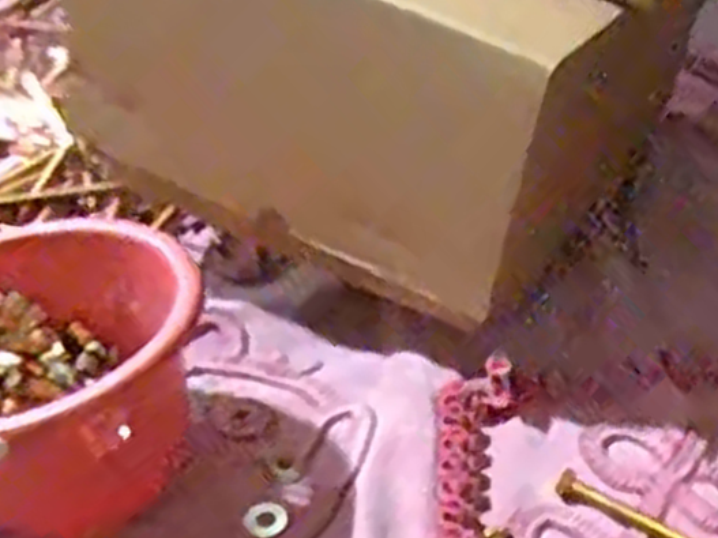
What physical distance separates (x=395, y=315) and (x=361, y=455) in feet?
0.497

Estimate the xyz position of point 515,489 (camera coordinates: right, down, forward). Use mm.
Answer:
(91, 129, 623)

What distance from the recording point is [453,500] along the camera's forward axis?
0.608 meters

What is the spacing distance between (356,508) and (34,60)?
56.7 cm

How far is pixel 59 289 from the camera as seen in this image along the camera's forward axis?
685 mm

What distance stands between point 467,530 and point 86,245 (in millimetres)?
277

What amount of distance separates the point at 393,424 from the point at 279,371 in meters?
0.092

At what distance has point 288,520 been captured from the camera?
62.2 cm

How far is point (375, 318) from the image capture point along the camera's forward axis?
2.530 ft

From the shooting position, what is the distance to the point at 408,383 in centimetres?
68.8

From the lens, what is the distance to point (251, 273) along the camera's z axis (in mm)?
776

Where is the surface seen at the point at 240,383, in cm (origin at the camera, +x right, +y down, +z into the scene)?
(-7.1, 7.3, 70.7)

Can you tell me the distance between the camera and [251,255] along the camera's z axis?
2.529ft

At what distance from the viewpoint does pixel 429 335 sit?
780 millimetres

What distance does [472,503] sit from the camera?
1.999 ft

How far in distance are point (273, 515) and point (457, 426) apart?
4.65 inches

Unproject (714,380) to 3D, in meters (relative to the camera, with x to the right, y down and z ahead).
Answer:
(0.224, 0.070, 0.657)
